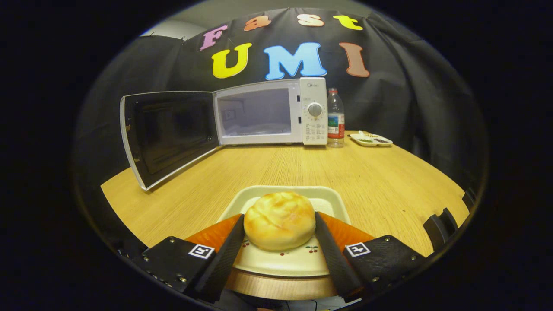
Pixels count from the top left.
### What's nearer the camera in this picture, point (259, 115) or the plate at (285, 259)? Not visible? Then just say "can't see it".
plate at (285, 259)

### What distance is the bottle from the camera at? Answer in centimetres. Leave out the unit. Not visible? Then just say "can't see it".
40.8

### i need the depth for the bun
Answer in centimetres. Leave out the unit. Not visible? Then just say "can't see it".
11.1

